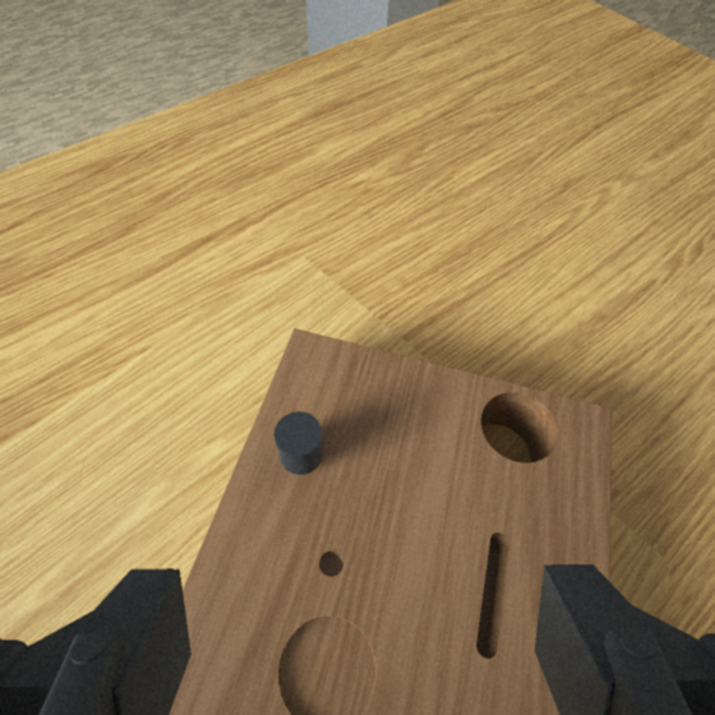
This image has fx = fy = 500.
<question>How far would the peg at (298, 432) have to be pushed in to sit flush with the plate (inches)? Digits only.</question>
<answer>1.0</answer>
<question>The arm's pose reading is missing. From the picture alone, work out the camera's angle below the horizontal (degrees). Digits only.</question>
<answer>58</answer>
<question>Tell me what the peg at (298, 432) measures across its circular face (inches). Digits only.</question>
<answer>0.8</answer>
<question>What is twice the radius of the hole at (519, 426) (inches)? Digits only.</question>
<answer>1.6</answer>
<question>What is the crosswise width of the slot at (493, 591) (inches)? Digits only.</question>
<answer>0.3</answer>
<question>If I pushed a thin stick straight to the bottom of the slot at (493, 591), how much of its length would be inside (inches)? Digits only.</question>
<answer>0.6</answer>
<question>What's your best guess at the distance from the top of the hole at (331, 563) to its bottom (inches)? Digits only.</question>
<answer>0.2</answer>
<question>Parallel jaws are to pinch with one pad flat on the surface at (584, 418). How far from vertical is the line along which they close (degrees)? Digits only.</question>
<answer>0</answer>
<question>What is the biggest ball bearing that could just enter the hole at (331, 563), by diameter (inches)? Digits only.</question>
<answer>0.4</answer>
